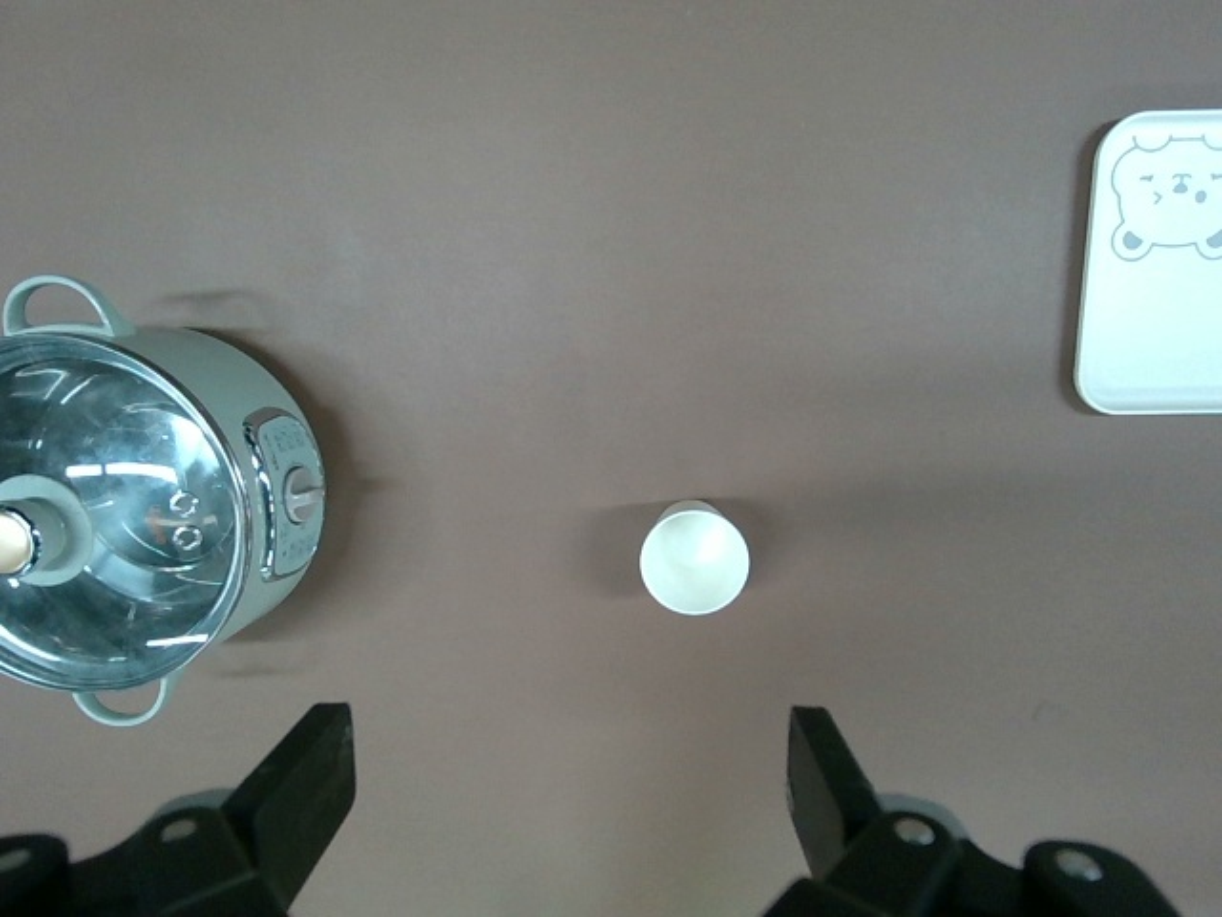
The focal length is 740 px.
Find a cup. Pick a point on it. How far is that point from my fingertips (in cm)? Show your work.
Where the fingertips would meet: at (570, 746), depth ≈ 16.4 cm
Cup: at (694, 553), depth ≈ 51.7 cm
Forward = object depth - fingertip depth = 51.7 - 16.4 = 35.3 cm
Right of the fingertips ≈ 6.4 cm
Down from the fingertips ≈ -0.2 cm
Distance = √(forward² + right² + down²) = √(35.3² + 6.4² + (-0.2)²) = 35.9 cm
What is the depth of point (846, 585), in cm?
61.0
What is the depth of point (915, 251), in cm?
56.5
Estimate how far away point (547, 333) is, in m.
0.582
